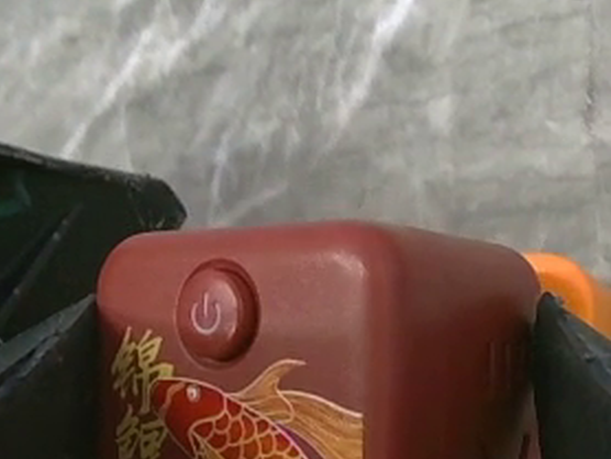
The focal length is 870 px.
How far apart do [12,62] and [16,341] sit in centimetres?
26.0

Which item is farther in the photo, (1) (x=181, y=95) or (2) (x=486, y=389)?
(1) (x=181, y=95)

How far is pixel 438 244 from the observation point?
0.123m

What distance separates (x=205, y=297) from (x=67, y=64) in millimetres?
245

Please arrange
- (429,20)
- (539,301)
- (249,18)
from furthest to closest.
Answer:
1. (249,18)
2. (429,20)
3. (539,301)

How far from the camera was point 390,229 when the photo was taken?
0.385 feet

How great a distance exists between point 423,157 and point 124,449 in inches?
5.78

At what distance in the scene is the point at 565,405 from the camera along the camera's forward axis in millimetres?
123

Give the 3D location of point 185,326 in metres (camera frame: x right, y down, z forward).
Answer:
(-0.017, 0.014, 0.125)

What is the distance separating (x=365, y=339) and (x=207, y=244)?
30 mm

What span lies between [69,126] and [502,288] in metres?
0.236

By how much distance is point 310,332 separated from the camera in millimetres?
115

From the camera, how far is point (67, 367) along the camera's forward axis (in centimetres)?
12.7

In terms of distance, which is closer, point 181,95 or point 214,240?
point 214,240

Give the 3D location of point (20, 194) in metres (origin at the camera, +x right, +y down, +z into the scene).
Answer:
(-0.063, -0.008, 0.194)

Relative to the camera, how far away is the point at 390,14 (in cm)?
27.2

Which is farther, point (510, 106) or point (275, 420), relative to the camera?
point (510, 106)

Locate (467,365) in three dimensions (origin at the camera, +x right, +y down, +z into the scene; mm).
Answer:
(23, 19, 123)

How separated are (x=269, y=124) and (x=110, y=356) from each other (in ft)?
0.525

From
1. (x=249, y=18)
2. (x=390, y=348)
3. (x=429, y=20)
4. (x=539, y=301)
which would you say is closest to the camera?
(x=390, y=348)

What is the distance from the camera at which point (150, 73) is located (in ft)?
1.041

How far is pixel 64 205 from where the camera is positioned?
8.06 inches

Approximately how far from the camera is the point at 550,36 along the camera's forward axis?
24.3 centimetres
